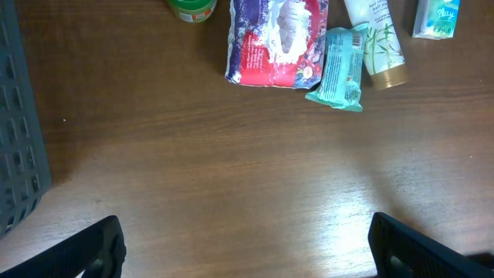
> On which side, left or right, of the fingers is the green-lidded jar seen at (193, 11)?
left
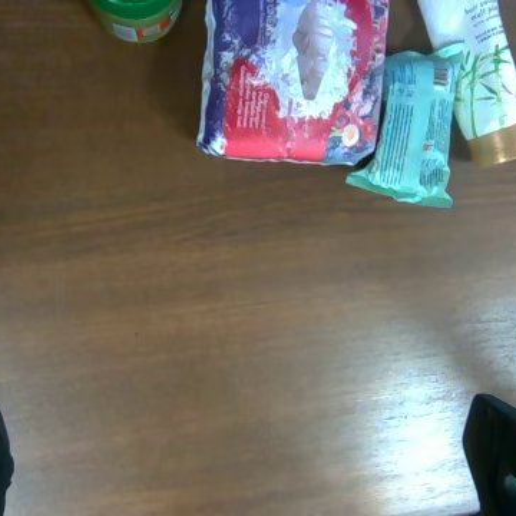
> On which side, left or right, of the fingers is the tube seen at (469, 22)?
right
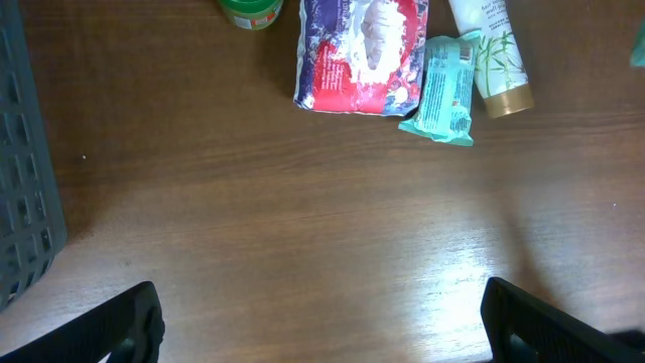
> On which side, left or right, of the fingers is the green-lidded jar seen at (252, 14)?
left
